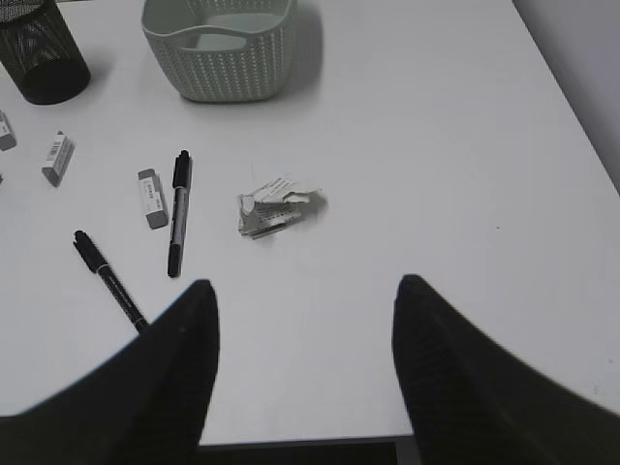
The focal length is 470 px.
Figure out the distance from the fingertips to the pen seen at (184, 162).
~36.4 centimeters
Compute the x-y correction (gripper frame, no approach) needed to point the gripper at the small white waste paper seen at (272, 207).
2.5 centimeters left and 9.1 centimeters down
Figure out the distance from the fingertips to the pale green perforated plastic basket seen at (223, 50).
~38.3 centimeters
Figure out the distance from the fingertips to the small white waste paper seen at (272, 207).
~29.1 centimeters
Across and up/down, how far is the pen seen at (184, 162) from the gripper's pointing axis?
11.1 centimeters left and 7.0 centimeters down
